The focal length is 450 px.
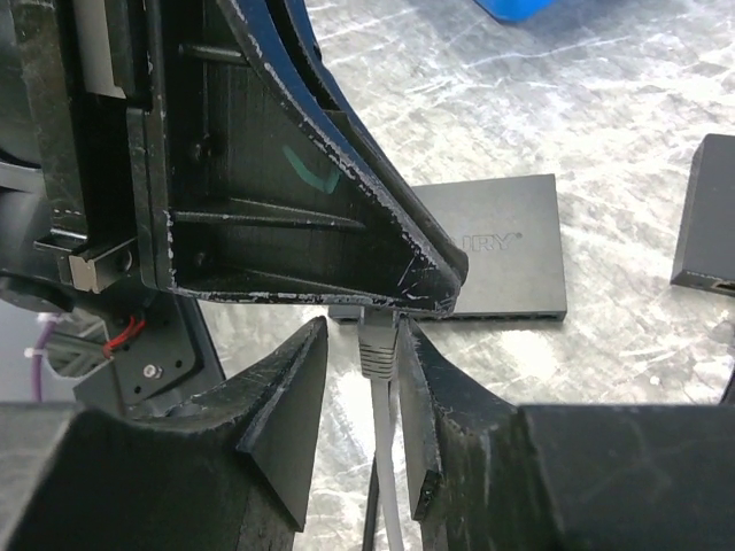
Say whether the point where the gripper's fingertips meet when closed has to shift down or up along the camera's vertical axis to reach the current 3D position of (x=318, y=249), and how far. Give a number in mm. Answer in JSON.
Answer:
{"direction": "up", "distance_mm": 25}

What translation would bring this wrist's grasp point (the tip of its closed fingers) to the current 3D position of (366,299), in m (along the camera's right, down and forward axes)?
(0.003, -0.011, -0.018)

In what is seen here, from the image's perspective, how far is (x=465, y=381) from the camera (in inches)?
3.65

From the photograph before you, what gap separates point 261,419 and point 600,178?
0.327 m

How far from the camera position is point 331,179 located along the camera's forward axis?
0.119 m

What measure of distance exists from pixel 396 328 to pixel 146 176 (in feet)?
0.275

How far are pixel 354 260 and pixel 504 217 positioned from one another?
207 mm

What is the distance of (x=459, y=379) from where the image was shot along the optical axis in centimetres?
9.3

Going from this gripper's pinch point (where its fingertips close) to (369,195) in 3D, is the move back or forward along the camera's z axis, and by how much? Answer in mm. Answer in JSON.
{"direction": "back", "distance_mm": 30}

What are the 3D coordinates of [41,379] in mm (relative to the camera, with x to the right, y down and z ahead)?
(-293, 93, 392)

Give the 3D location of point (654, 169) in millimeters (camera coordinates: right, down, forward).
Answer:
(198, -74, 319)

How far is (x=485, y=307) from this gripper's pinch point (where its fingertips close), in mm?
162

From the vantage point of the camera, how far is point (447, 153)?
36.9 centimetres

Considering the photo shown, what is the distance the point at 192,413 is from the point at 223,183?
0.071m

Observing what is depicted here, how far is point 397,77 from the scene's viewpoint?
16.22 inches

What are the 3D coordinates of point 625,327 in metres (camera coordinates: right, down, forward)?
(0.160, 0.035, 0.288)

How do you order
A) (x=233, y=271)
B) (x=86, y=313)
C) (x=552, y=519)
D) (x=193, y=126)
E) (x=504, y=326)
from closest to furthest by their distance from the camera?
(x=552, y=519), (x=193, y=126), (x=233, y=271), (x=504, y=326), (x=86, y=313)

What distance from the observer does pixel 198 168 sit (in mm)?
117

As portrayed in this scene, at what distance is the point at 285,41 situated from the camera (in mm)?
116

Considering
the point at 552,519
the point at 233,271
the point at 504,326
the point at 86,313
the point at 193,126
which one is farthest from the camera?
the point at 86,313

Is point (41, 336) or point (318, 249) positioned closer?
point (318, 249)

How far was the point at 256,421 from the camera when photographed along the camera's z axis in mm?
70

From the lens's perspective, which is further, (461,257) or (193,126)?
(461,257)

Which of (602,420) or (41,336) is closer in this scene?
(602,420)

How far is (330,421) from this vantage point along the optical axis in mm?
317

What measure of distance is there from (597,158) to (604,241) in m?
0.067

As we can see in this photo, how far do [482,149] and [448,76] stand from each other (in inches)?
3.37
